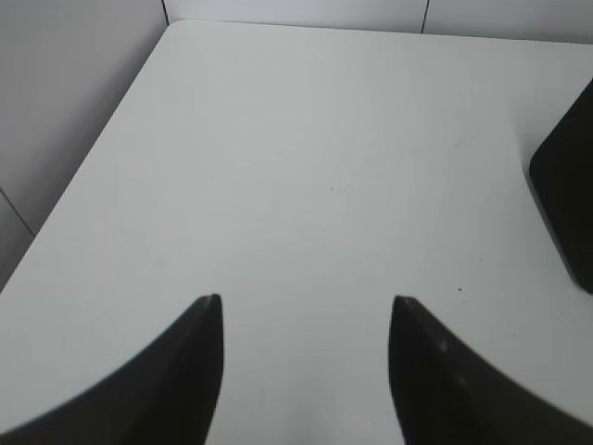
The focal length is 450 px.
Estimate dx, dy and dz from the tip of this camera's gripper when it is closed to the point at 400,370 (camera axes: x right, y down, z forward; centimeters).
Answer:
(2.2, 0.3, -1.2)

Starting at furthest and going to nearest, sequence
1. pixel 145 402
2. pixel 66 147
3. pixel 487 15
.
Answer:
pixel 487 15 > pixel 66 147 > pixel 145 402

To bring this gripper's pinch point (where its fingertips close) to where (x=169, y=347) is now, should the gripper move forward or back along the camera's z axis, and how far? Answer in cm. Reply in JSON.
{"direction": "back", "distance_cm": 3.0}

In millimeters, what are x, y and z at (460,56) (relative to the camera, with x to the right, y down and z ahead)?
(223, -205, 624)

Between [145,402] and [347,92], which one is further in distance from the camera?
[347,92]

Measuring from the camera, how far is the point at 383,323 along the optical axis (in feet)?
1.177

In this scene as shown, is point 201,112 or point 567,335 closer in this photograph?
point 567,335

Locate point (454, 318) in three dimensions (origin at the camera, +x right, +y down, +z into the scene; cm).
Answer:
(12.5, 8.8, 36.3)

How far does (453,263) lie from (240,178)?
220 millimetres

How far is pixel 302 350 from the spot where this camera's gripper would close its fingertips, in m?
0.235

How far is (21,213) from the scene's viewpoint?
452mm

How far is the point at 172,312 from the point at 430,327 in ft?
0.983

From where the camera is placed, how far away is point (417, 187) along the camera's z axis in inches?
18.02

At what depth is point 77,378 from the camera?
0.328 meters

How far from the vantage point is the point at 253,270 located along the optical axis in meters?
0.391

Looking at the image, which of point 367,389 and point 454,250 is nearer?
point 367,389

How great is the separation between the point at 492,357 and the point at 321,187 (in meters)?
0.212

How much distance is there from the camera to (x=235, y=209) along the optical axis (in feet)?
1.435

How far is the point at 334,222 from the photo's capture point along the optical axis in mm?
427

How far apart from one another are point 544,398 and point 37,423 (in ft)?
1.144

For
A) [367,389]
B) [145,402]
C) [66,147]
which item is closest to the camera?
[145,402]

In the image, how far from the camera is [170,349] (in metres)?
0.089

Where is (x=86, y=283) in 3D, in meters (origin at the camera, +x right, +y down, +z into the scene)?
(-0.174, 0.063, 0.381)

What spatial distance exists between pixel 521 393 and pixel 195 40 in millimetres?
661

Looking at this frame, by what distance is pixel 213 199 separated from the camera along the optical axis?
44.5cm

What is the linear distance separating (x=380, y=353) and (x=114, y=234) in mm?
254

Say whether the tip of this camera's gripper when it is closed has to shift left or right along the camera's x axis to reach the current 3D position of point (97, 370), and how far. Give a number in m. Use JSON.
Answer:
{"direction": "left", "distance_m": 0.146}
